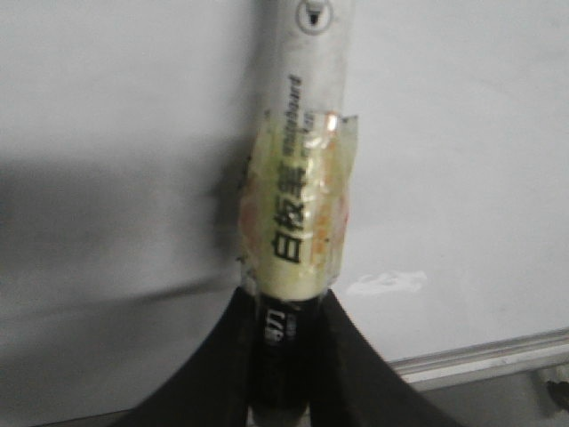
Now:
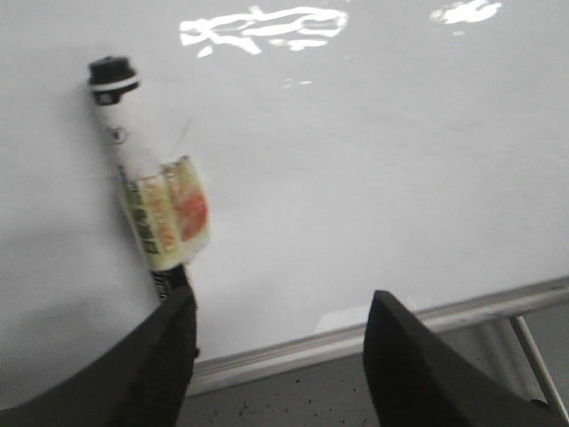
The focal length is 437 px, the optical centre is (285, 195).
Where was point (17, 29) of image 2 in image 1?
out of view
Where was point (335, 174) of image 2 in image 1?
[472, 144]
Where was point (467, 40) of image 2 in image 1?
out of view
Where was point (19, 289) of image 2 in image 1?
[2, 293]
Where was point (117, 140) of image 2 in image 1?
moved
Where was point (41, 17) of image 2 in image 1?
out of view
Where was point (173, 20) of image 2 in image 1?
out of view
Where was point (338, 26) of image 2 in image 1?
out of view
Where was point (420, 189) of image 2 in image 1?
out of view
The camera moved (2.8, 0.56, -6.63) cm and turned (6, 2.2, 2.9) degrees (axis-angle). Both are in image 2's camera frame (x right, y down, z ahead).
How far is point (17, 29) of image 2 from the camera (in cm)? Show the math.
Same point in image 1: out of view, so can't triangulate
Estimated depth ≈ 14.6 cm
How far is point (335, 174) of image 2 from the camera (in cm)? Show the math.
Same point in image 1: (472, 144)
Lens distortion: small
With the camera's turn undone = (472, 144) rotated by (-6, -2.2, -2.9) degrees = (450, 182)
Disparity in x = 450 − 335 = 115 px
Pixels from centre = 450 − 285 = 165 px
Depth = (focal length × move right − pixels from centre × move ahead) ÷ disparity = (437 × 2.8 − 165 × (-6.63)) ÷ 115 = (1223.6 − (-1093.95)) ÷ 115 = 2317.55 ÷ 115 = 20.2 cm
